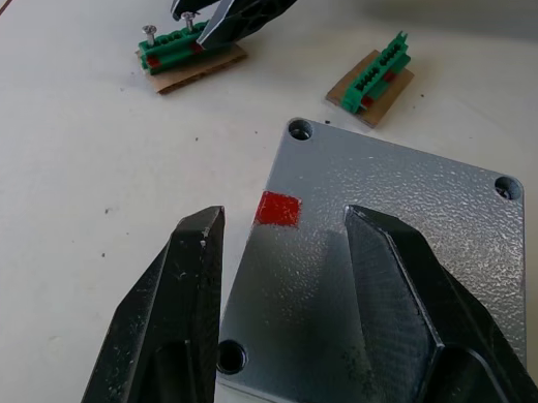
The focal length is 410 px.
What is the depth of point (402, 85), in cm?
21.1
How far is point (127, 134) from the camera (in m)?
0.19
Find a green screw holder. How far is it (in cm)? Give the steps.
Position in the image: (370, 84)
Edges: (369, 65), (389, 84)
Size in pixels = √((389 − 369)² + (84 − 65)²) = 28 px
True size ≈ 1.4 cm
Depth = focal length × true size / size in pixels = 410 × 1.4 / 28 = 20.5 cm
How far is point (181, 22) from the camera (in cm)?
22.7
